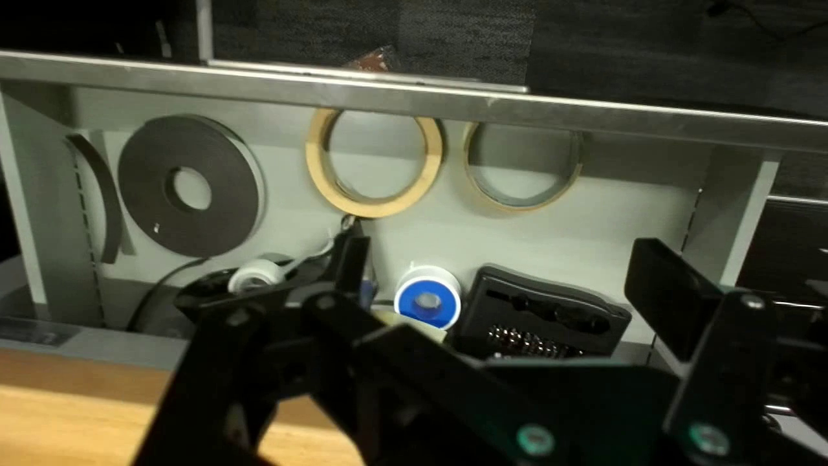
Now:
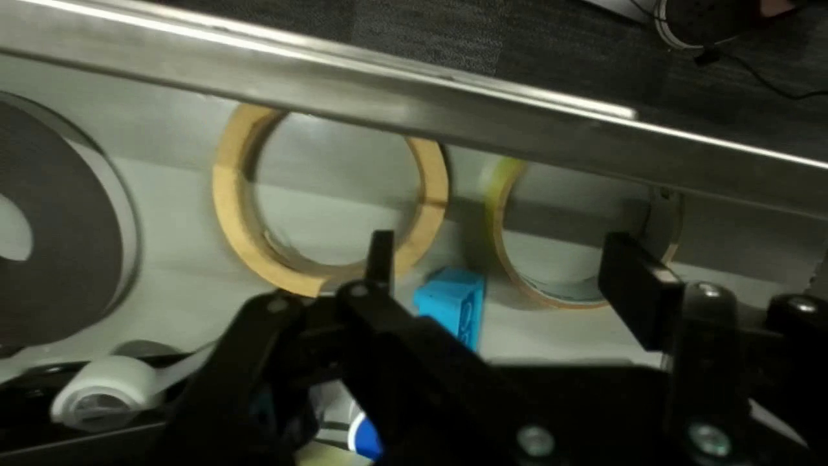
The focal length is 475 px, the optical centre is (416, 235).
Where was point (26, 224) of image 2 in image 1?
[208, 188]
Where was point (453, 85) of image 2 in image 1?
[420, 89]
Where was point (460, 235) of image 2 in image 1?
[453, 174]
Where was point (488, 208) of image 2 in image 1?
[466, 154]
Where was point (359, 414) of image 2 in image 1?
[400, 287]
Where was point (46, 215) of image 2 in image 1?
[218, 180]
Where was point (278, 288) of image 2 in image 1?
[347, 215]
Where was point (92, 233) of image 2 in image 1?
[243, 188]
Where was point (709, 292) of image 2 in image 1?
on the gripper
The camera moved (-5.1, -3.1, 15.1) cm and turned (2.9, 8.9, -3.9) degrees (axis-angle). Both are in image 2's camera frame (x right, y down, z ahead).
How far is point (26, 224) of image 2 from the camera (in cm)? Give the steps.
Match in image 1: (208, 188)
Lens distortion: small
With the camera's turn undone = (208, 188) rotated by (-2.9, -8.9, 3.9) degrees = (117, 191)
Parallax in x = 117 - 26 = 91 px
Pixels from centre = 117 - 416 = -299 px
Depth = (focal length · move right - pixels from centre · move ahead) / parallax = (475 · (-5.1) - (-299) · 15.1) / 91 = (-2422.5 - (-4514.9)) / 91 = 2092.4 / 91 = 23.0 cm
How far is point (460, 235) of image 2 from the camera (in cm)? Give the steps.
Match in image 1: (453, 174)
Lens distortion: small
With the camera's turn undone = (453, 174) rotated by (-2.9, -8.9, 3.9) degrees = (382, 198)
Parallax in x = 382 - 460 = -78 px
Pixels from centre = 382 - 416 = -34 px
Depth = (focal length · move right - pixels from centre · move ahead) / parallax = (475 · (-5.1) - (-34) · 15.1) / (-78) = (-2422.5 - (-513.4)) / (-78) = -1909.1 / (-78) = 24.5 cm
